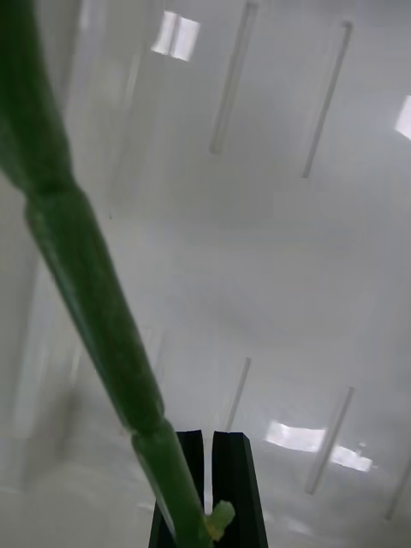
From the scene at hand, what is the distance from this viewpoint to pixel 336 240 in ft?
0.601

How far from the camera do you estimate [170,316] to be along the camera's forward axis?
0.657 feet

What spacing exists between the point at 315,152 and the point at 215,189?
56 millimetres

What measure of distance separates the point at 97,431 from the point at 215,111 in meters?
0.208

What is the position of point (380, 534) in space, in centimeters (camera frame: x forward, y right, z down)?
(20.3, 10.9, 15.8)

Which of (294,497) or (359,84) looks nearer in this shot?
(359,84)

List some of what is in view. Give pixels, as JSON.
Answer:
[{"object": "green stem", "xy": [85, 275]}]

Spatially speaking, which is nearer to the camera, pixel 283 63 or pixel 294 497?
pixel 283 63

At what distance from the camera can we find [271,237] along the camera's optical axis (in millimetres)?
187

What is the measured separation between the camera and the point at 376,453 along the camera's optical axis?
0.199 m

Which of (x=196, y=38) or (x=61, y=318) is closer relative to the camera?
(x=196, y=38)

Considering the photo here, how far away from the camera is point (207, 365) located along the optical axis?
203 millimetres

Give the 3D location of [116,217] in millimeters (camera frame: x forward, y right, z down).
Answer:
(194, -48, -33)

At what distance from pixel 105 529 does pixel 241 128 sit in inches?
10.99

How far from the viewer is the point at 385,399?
19.3 cm

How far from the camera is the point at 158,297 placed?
199 millimetres

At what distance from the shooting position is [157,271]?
7.73 inches

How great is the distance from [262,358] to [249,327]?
2.0 centimetres
